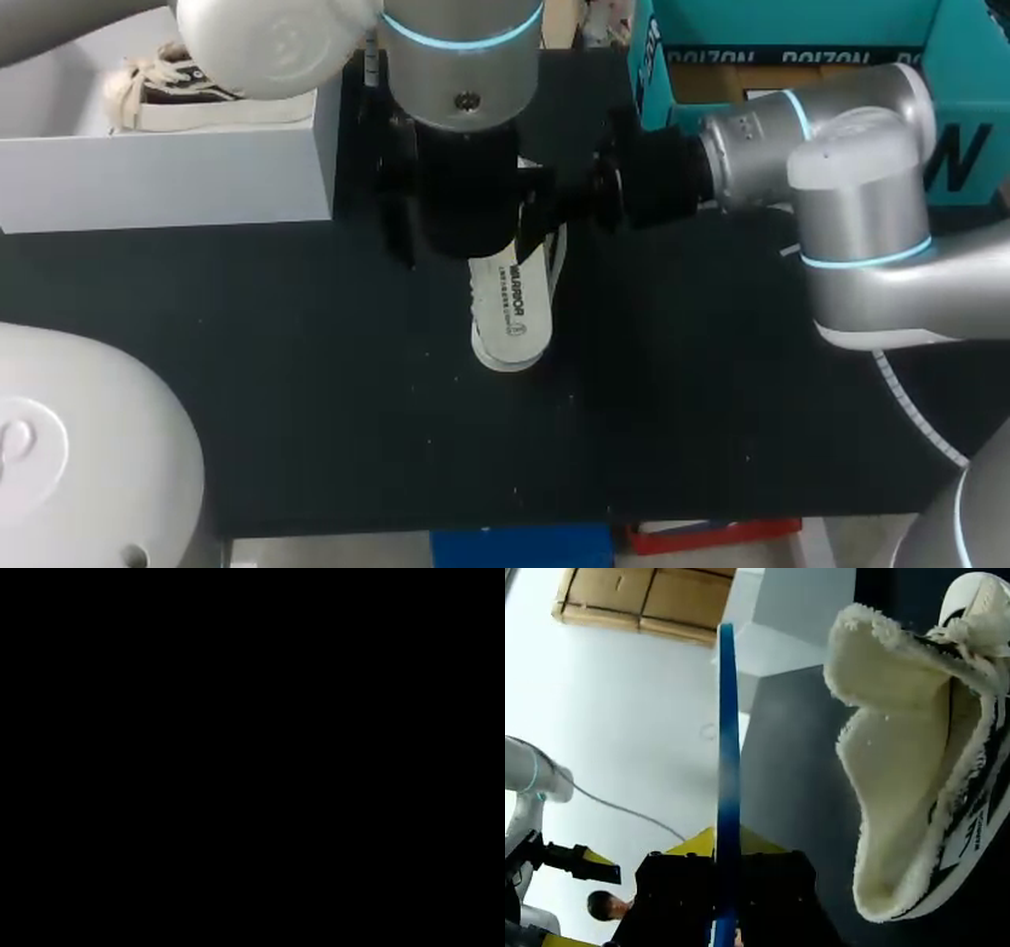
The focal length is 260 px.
In terms of distance to the camera, which is greater: the spot at (927, 750) or the spot at (617, 725)? -> the spot at (617, 725)
In terms of distance to the camera, which is greater: the spot at (550, 808) or the spot at (922, 815)? -> the spot at (550, 808)
In terms of distance to the camera, which is greater: the spot at (710, 797) or the shoe at pixel (945, 765)? -> the spot at (710, 797)
Camera distance of the spot at (652, 574)? -> ~106 centimeters
I want to know how far the spot at (566, 703) is from the camera. -> ~121 centimeters
Judging from the image, how far is the shoe at pixel (945, 765) from the spot at (710, 797)? -> ~158 centimeters
Estimate the distance that separates the spot at (617, 725) and the spot at (550, 808). -> ~77 centimeters
